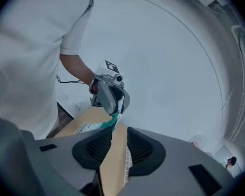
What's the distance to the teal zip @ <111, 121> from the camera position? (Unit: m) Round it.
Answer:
Maybe 0.12 m.
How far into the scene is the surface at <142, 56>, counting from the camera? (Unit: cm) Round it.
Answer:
The camera is 57 cm from the surface at <142, 56>.
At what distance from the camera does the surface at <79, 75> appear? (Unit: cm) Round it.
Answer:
Around 22 cm.
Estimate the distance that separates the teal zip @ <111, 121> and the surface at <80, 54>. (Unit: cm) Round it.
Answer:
Roughly 92 cm in a straight line.
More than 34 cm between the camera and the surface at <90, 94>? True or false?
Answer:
True
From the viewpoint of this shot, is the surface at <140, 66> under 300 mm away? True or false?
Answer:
False
